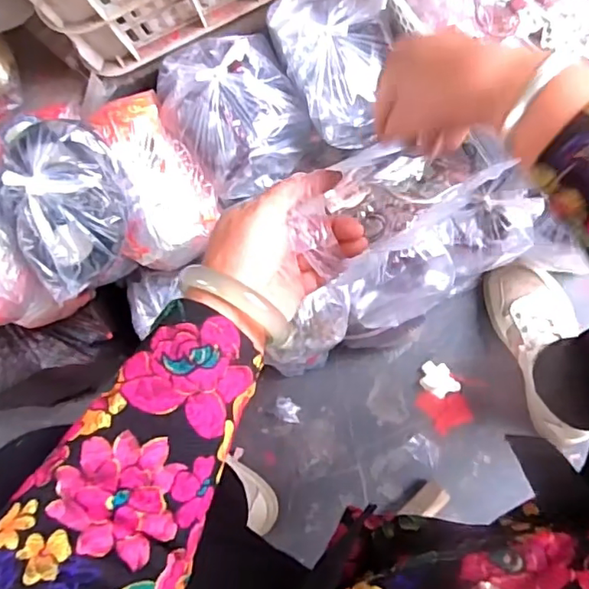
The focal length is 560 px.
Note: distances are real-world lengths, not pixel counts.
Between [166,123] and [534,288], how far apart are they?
484 millimetres

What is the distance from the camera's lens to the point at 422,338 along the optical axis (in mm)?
757

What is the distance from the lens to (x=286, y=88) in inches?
22.75

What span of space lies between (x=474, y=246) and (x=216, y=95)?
322mm

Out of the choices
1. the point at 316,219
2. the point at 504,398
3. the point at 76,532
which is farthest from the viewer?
the point at 504,398

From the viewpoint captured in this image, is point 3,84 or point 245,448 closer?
point 3,84

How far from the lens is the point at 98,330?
0.694 m

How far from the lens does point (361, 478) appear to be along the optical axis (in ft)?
2.490

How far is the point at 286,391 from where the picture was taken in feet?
2.518

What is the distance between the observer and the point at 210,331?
0.306 metres

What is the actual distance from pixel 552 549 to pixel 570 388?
428mm

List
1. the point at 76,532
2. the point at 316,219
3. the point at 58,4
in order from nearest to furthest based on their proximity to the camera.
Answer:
1. the point at 76,532
2. the point at 316,219
3. the point at 58,4

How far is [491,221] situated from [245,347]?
385mm

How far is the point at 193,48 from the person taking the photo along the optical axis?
0.562m

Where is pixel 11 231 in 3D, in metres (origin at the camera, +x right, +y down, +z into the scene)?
(-0.275, -0.062, 0.535)

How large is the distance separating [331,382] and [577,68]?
46.7cm

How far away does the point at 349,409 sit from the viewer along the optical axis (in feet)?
2.496

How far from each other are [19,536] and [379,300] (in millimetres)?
426

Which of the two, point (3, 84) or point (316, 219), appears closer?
point (316, 219)

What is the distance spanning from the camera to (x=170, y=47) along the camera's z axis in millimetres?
593

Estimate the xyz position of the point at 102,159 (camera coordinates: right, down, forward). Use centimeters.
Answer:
(-19.0, -13.4, 54.1)

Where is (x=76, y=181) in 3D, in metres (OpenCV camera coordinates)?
(-0.195, -0.101, 0.489)

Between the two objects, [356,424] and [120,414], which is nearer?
[120,414]
